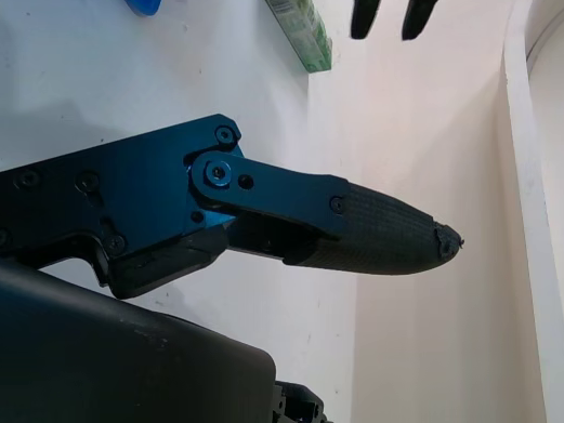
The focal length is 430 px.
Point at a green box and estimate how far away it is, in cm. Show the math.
Pixel: (289, 1)
Opposite edges: (284, 33), (317, 14)
Size in the image = √((317 − 284)² + (33 − 14)²) = 38 px
True size ≈ 3.3 cm
Distance from the camera = focal length × true size ÷ size in the image = 430 × 3.3 ÷ 38 = 37.3 cm
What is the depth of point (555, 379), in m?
0.405
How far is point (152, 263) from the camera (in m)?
0.081
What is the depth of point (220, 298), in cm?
27.6
